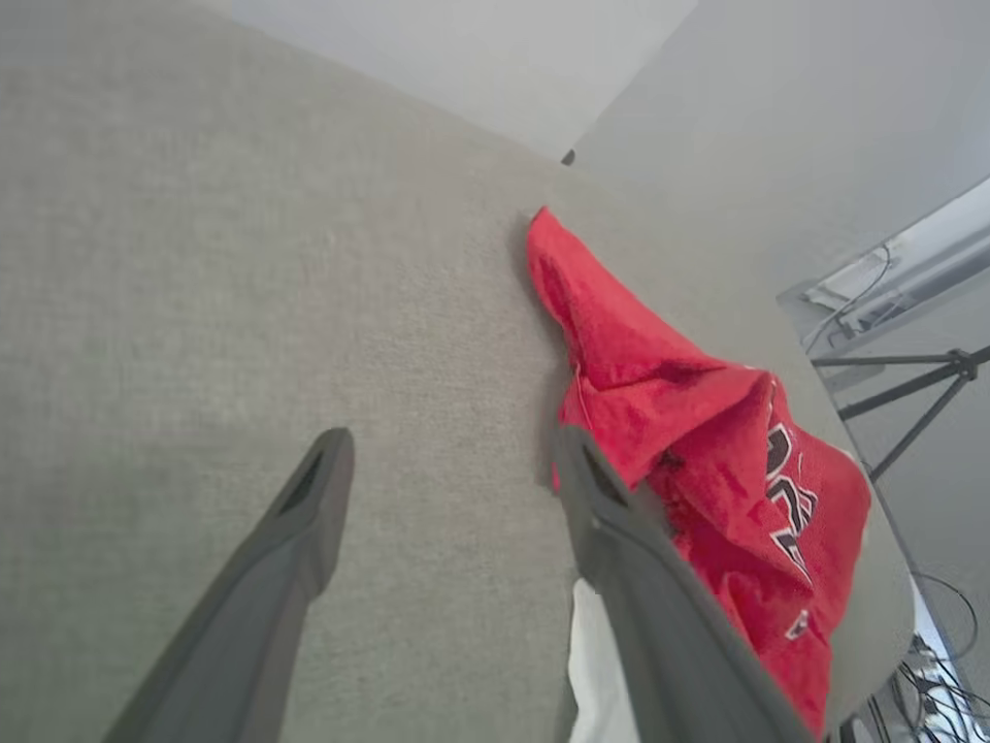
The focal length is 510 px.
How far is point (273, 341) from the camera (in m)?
0.211
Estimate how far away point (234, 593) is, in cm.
6.6
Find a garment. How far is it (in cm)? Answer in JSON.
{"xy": [763, 491], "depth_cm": 24.7}
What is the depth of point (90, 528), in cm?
15.1
